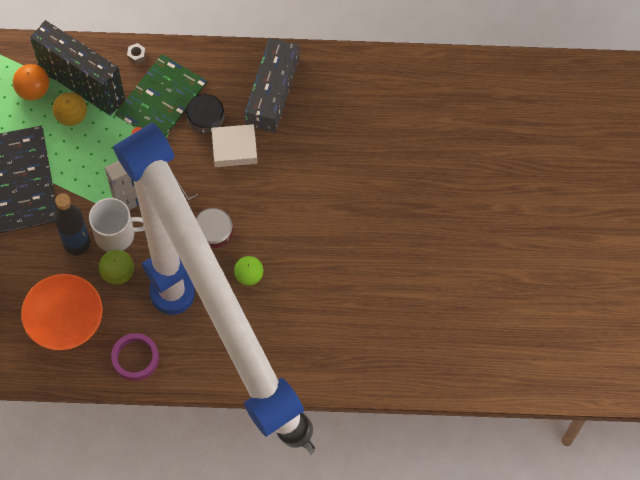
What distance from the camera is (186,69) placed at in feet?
11.873

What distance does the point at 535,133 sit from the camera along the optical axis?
3582 mm

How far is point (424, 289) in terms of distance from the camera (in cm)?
343.4

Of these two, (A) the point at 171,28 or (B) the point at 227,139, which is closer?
(B) the point at 227,139

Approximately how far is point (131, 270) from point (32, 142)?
401 millimetres

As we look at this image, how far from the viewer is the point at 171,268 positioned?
3.211m

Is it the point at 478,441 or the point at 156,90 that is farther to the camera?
the point at 478,441

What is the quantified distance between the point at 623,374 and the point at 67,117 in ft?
4.392

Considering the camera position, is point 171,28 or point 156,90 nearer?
point 156,90

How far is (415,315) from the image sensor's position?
341.0 cm

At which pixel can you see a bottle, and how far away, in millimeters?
[71, 226], 3316 millimeters

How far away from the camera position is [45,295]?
3394mm

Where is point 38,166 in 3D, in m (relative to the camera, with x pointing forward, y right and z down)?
(3.520, -0.627, -0.164)

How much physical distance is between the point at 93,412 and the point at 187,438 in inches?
9.69

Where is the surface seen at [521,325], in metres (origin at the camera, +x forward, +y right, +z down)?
(3.405, 0.434, 0.184)

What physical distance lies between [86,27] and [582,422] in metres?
1.746

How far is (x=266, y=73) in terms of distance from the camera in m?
3.554

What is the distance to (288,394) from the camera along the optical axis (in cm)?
275.9
